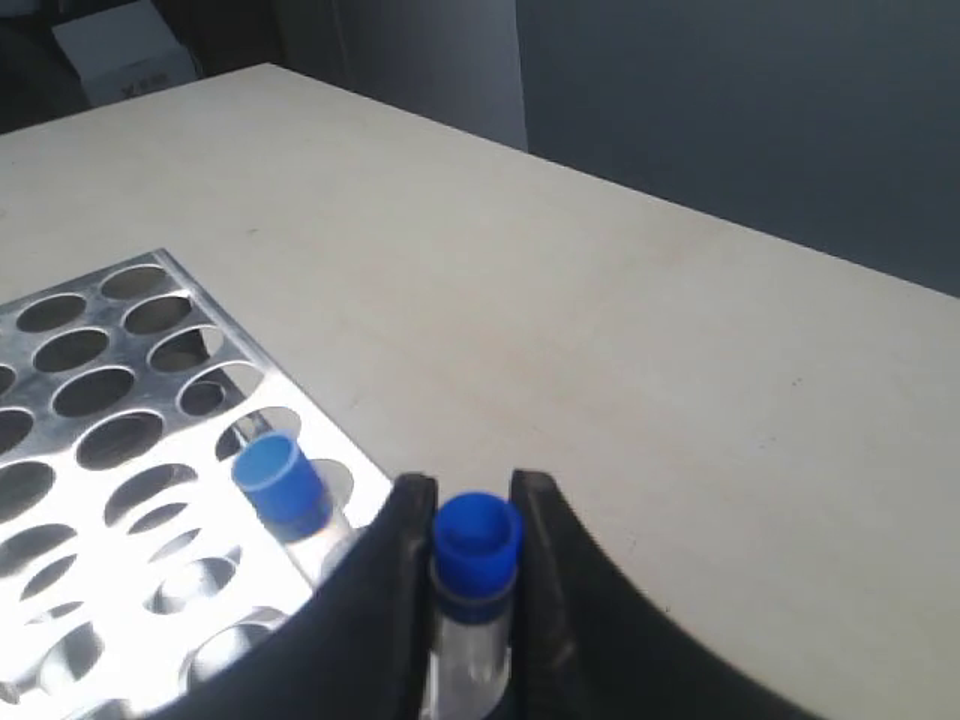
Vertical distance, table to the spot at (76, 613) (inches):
3.2
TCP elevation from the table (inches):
4.1
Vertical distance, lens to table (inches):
7.8
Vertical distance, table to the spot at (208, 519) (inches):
3.2
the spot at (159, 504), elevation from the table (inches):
3.2
